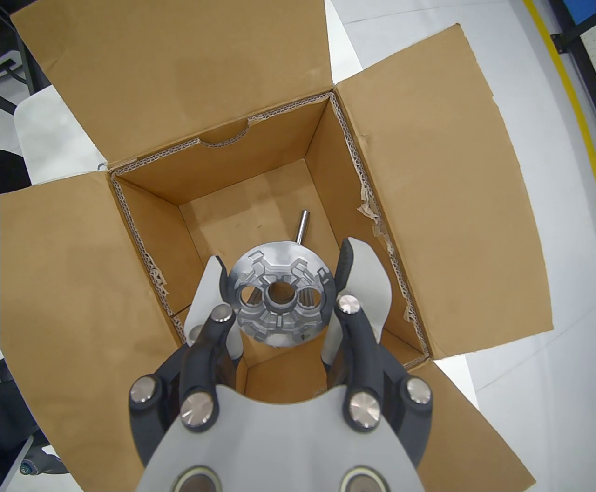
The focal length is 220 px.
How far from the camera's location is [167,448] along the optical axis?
0.160 ft

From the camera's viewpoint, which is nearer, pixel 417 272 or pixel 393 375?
pixel 393 375

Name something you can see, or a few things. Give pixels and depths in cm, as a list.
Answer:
- open cardboard box [223,94]: 19.3 cm
- round metal disc [279,298]: 11.1 cm

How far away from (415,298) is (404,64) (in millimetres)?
228

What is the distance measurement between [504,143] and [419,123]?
0.244 ft

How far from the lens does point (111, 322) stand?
0.185 meters

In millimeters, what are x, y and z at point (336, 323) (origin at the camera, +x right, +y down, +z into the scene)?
(15, 30, 84)

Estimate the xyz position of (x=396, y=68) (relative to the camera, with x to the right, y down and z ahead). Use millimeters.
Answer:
(96, -165, 202)

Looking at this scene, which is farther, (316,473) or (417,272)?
(417,272)

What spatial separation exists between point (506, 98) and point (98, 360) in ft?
6.084

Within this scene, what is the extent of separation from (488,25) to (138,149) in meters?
1.902

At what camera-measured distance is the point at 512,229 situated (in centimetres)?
19.5

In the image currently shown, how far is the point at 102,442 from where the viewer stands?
6.67 inches

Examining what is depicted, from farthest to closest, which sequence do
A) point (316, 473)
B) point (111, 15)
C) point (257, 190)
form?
point (257, 190) → point (111, 15) → point (316, 473)

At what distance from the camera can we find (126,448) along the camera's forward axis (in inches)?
6.96

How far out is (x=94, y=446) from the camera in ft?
0.546

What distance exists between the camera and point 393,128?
210mm

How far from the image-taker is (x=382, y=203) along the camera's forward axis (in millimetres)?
223
